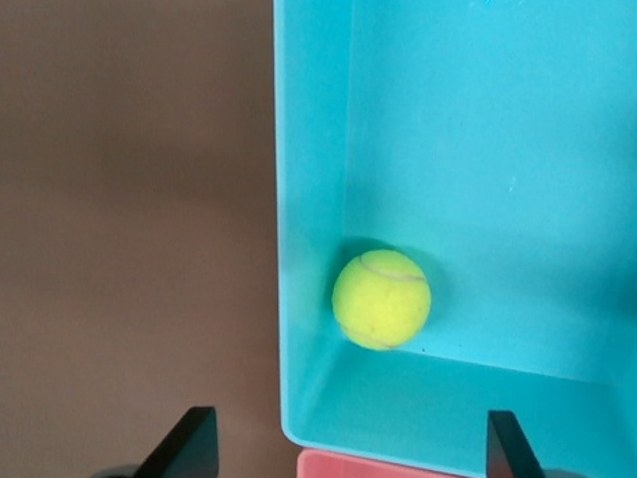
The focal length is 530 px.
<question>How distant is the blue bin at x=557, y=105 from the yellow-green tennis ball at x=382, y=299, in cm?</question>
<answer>15.5 cm.</answer>
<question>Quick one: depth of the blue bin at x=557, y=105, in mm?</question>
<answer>307 mm.</answer>
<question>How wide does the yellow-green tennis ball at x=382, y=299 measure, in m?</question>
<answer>0.061 m.</answer>
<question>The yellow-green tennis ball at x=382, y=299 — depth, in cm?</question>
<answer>32.2 cm.</answer>
